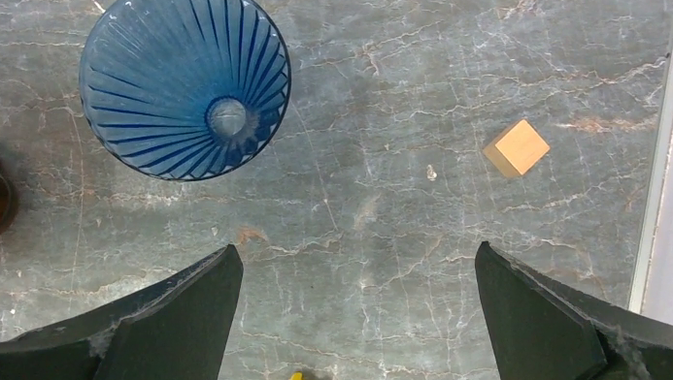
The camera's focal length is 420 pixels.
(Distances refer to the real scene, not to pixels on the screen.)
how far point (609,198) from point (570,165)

Approximately 3.5 centimeters

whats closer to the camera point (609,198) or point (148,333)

Point (148,333)

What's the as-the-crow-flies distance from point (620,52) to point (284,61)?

Approximately 23.5 centimeters

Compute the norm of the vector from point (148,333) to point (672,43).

Approximately 35.6 centimeters

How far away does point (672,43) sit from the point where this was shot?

Approximately 27.8 centimeters

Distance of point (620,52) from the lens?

Approximately 27.8 centimeters

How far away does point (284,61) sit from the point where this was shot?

Approximately 19.8 centimeters

